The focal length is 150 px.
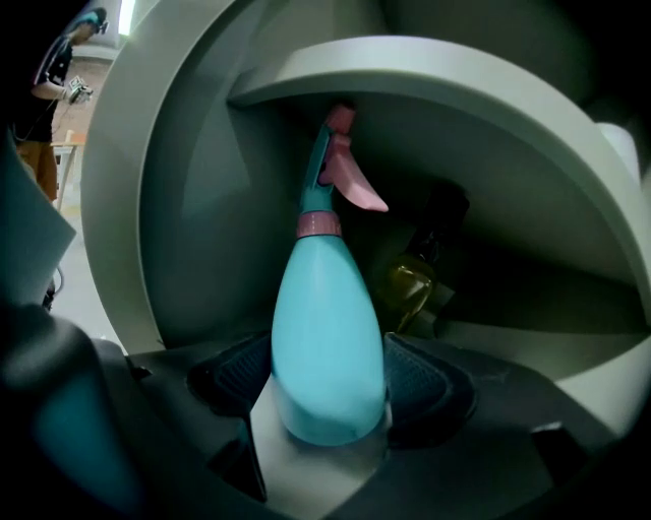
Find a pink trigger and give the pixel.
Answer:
(351, 184)

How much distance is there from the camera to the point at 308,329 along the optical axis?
2.73 inches

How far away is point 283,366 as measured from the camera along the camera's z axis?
69 mm

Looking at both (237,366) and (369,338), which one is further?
(369,338)

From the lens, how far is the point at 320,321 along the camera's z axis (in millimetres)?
70

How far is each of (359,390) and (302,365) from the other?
3.1 cm

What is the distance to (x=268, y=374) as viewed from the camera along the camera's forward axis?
77 mm

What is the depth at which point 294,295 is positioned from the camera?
78 mm

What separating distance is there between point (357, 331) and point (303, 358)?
29mm

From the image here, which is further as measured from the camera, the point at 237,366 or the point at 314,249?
the point at 314,249

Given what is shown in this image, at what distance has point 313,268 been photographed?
7.8 cm

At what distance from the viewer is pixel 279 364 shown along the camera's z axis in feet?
0.23

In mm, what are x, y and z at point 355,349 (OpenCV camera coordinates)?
(13, 45, 68)

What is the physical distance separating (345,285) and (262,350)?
0.193ft

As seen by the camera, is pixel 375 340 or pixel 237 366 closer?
pixel 237 366

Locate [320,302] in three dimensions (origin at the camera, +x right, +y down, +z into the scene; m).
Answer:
(-0.003, 0.021, 0.072)

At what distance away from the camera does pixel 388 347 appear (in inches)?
2.97
